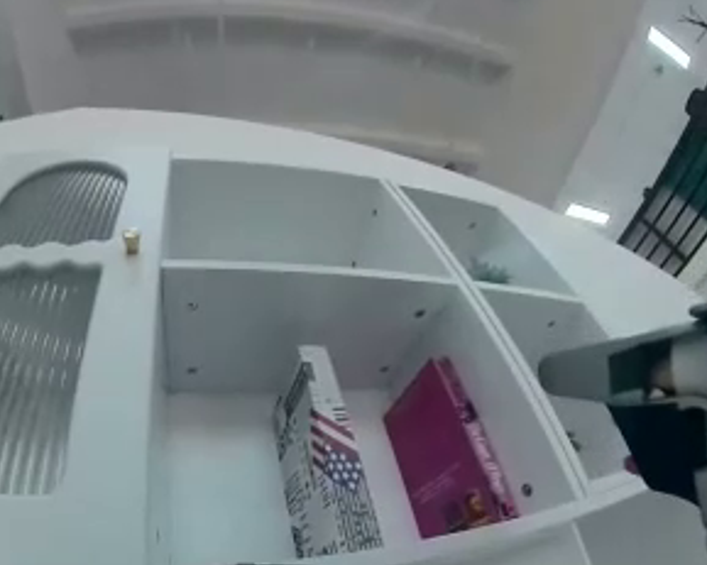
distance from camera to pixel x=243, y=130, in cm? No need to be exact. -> 166
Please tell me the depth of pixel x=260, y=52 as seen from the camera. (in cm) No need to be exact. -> 344
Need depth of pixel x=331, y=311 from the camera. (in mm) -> 490
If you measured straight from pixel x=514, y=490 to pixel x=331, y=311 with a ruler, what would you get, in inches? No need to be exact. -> 12
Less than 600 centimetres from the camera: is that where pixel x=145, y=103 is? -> yes
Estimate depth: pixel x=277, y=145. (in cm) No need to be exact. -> 153
